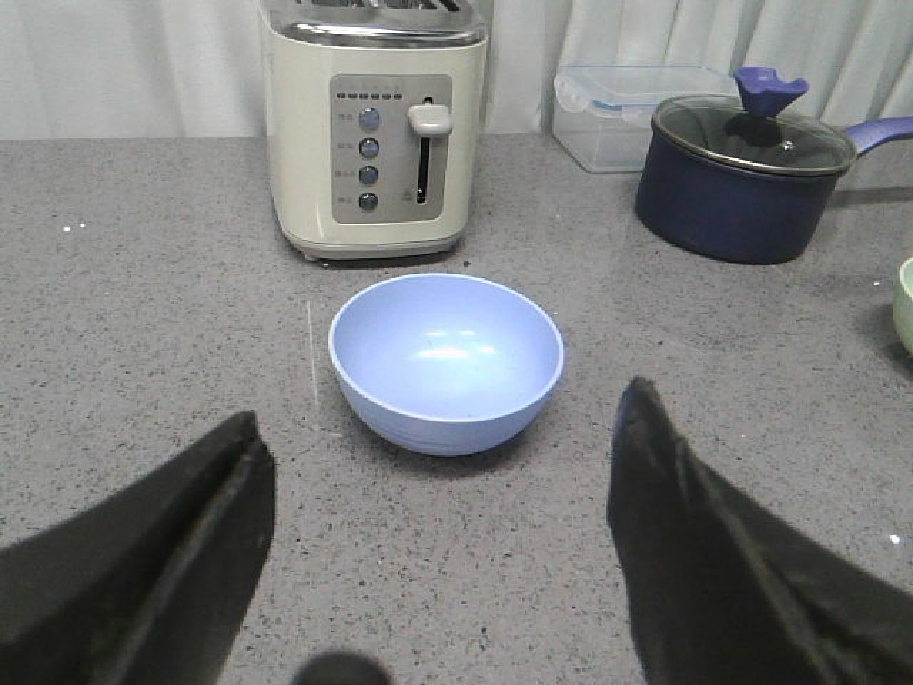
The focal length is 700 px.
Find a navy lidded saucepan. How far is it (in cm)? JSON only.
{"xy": [739, 179], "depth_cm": 55.2}
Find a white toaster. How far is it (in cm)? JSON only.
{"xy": [375, 129], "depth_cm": 47.7}
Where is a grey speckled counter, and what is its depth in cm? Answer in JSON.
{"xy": [143, 286], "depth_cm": 50.7}
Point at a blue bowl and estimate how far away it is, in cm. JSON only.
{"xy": [447, 363], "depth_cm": 45.3}
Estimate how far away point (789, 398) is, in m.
0.467
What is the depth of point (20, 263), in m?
0.517
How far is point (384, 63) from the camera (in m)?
0.452
